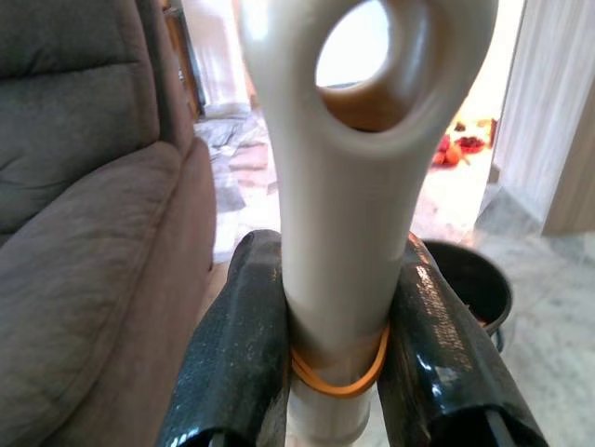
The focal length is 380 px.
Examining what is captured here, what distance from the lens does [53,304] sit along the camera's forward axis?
0.443 m

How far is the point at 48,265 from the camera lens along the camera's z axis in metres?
0.503

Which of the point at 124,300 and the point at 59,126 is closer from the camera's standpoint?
the point at 124,300

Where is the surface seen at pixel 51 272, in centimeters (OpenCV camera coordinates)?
(-32.4, 6.6, 49.1)

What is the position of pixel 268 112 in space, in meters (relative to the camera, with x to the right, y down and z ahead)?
(-0.006, -0.021, 0.073)

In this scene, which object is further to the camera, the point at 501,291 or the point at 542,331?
the point at 542,331

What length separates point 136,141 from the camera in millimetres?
869

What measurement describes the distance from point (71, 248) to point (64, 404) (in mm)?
230

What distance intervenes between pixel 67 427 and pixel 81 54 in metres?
0.757

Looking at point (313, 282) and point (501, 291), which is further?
point (501, 291)

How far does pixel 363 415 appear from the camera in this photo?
9.3 centimetres

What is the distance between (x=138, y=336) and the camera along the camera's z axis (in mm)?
536

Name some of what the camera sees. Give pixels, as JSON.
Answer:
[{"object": "broom handle", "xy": [349, 186]}]

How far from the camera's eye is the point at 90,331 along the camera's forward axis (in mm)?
436

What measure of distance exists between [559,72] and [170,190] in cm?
118.9

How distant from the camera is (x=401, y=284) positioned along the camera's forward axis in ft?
0.233

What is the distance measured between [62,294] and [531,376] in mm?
984

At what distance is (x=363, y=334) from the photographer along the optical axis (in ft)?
0.217
